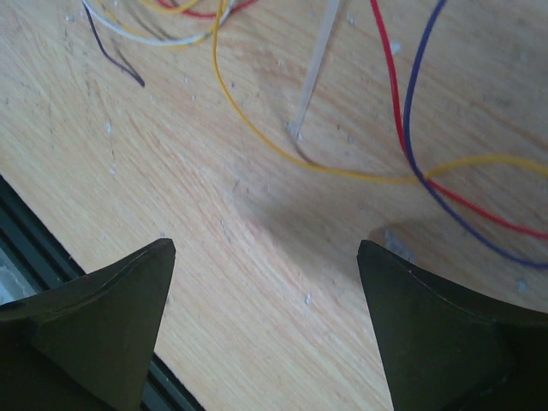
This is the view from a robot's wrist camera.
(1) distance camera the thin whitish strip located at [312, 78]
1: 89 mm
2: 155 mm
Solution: 2
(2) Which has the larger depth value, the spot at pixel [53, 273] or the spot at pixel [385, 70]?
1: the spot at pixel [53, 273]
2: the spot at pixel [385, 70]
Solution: 1
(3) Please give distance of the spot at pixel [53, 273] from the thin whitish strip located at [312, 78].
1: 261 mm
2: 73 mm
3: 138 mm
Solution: 1
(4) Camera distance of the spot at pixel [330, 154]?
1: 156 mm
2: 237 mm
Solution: 1
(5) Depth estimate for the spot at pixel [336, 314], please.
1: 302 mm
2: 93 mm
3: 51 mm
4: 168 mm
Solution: 4
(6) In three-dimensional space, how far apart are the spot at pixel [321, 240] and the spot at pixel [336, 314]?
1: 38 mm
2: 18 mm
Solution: 1
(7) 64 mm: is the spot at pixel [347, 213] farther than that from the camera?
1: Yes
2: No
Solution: 1
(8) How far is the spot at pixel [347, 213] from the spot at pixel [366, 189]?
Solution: 14 mm
